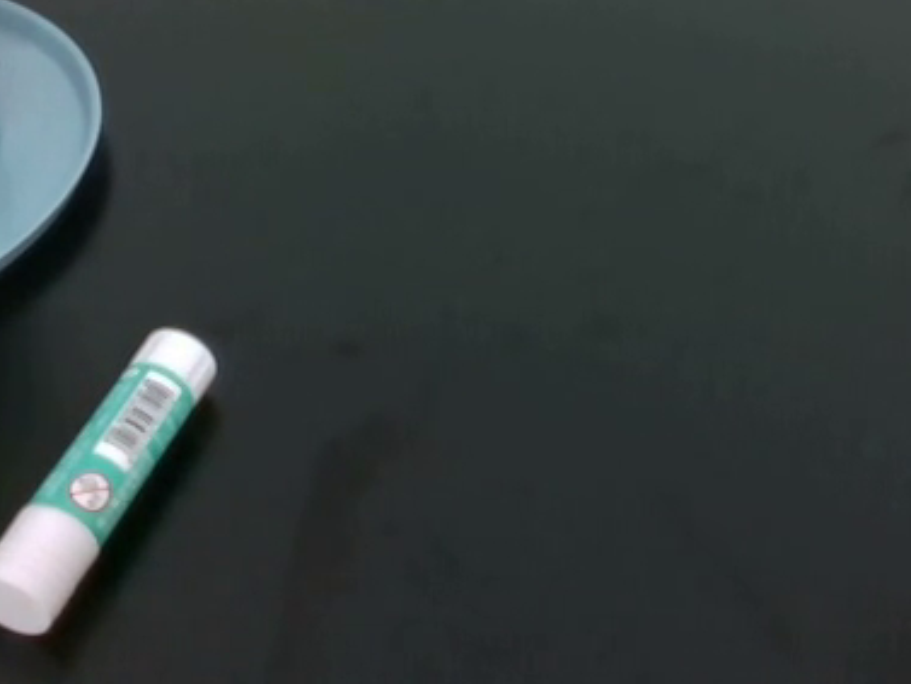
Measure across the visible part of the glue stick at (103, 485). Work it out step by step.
Physical size ≈ 1.6 cm
Opposite edges: (63, 459), (129, 503)
Size in pixels = √((129 - 63)² + (503 - 459)²) = 79 px
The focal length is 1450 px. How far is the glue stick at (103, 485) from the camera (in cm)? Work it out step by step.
Depth = focal length · physical size / size in pixels = 1450 · 1.6 / 79 = 29.4 cm
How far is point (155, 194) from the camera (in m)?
0.387
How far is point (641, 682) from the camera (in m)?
0.287
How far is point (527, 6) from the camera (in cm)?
46.4
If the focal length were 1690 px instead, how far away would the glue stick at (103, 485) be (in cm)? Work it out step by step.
Depth = focal length · physical size / size in pixels = 1690 · 1.6 / 79 = 34.2 cm
